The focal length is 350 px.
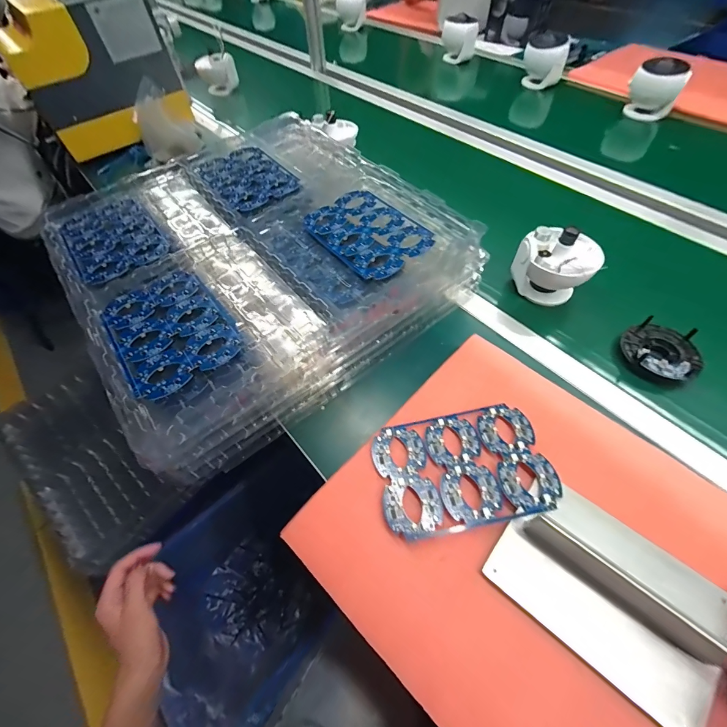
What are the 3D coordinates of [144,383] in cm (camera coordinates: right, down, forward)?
(-26.6, 2.4, 42.7)

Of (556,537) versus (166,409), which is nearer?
(556,537)

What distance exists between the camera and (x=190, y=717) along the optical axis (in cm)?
66.1

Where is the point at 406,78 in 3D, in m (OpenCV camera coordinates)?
(0.229, -1.518, 1.867)

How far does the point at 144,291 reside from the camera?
0.518 meters

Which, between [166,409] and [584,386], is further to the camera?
[584,386]

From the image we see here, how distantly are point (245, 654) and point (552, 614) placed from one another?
916mm

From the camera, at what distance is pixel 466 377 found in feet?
1.684

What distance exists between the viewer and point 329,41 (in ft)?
5.466

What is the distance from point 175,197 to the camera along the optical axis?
0.689 metres

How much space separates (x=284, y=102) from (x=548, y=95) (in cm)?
88.7

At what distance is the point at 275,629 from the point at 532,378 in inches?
37.66

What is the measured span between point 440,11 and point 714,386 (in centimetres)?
170.5

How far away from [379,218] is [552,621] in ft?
1.868

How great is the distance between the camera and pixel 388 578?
384 millimetres

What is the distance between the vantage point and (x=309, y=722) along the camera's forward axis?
1.471 ft

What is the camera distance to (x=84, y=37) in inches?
30.71

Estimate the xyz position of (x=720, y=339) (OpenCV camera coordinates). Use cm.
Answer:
(116.8, -7.7, 114.9)

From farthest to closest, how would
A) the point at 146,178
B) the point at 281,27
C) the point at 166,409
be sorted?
the point at 281,27, the point at 146,178, the point at 166,409

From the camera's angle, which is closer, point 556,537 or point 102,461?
point 556,537

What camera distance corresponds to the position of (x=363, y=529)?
0.410 m

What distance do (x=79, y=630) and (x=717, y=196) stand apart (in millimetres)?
2457

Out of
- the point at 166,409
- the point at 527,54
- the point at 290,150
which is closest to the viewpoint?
the point at 166,409
